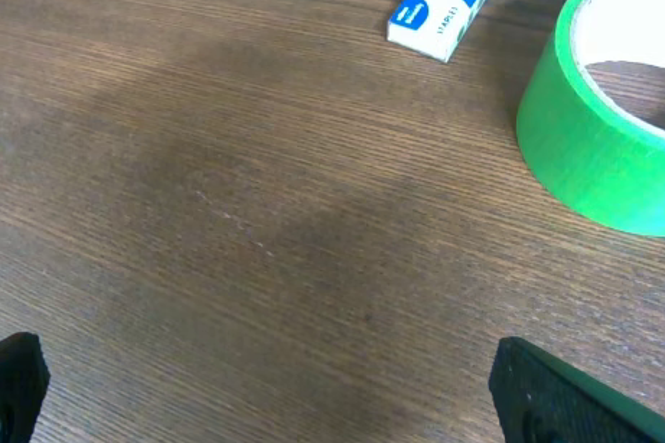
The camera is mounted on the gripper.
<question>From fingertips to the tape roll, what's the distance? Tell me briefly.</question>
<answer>From the fingertips, the distance to the tape roll comes to 0.136 metres.</answer>
